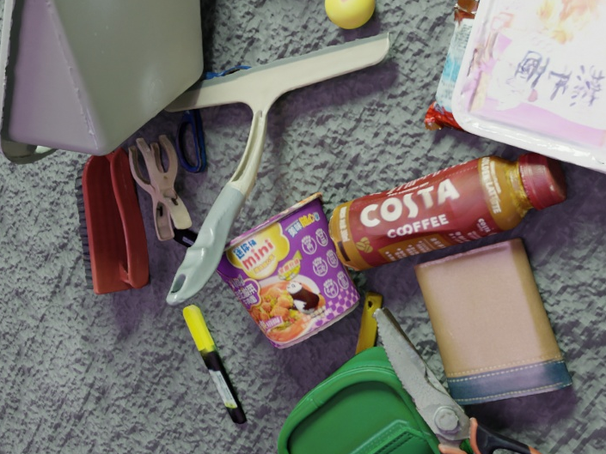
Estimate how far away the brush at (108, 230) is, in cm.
79.7
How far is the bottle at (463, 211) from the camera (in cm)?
59.9
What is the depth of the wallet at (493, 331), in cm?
59.9
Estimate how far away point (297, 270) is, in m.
0.610
